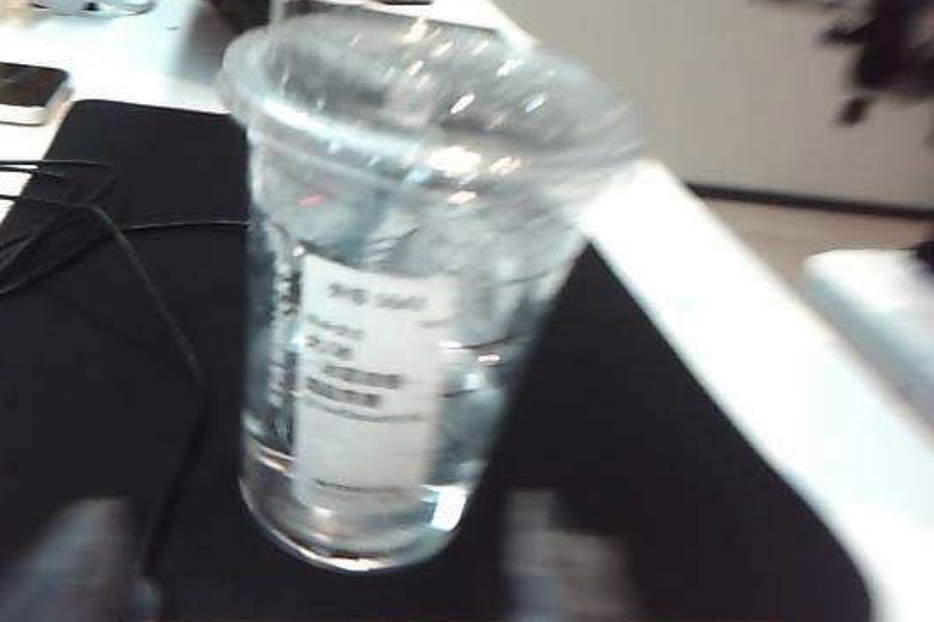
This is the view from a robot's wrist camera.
Input: How far should you strafe to line up with the cup located at (x=414, y=299) (metres)?
Output: right: 0.013 m
